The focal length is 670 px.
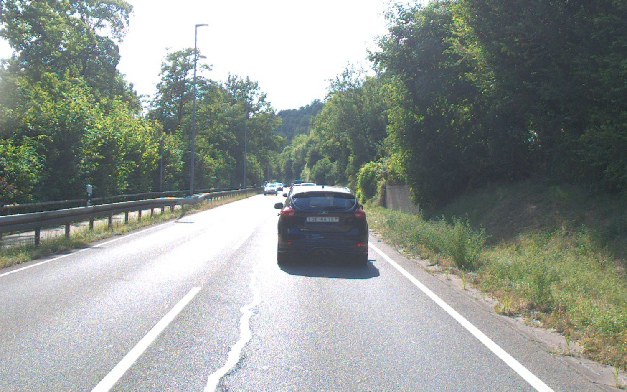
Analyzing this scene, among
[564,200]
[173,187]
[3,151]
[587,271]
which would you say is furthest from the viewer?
[173,187]

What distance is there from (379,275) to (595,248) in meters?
3.60

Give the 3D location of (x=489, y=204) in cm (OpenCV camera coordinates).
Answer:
(505, 23, 1930)

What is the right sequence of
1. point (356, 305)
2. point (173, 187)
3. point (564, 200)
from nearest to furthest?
point (356, 305), point (564, 200), point (173, 187)

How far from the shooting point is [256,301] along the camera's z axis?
867cm

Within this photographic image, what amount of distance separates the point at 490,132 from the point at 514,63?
6.53 metres

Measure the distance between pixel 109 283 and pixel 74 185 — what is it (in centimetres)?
1831

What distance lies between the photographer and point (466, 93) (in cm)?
2246

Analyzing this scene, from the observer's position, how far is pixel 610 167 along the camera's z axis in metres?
13.2

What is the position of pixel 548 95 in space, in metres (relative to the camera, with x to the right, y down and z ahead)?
(4.90, -2.00, 14.01)

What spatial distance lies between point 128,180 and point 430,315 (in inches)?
1201

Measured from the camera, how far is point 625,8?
11135 mm

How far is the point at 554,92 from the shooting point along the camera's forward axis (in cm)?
1379

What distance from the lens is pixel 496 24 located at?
50.8 feet

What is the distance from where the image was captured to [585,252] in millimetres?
11185

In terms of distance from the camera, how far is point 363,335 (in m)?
6.89

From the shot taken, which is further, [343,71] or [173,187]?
[343,71]

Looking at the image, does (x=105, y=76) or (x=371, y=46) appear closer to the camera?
(x=371, y=46)

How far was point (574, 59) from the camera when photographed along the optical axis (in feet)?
43.9

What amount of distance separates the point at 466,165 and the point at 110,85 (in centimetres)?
3711

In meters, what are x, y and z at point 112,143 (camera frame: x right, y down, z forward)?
(-9.33, -2.34, 31.24)

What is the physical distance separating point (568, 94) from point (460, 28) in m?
4.70

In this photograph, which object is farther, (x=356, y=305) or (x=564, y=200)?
(x=564, y=200)
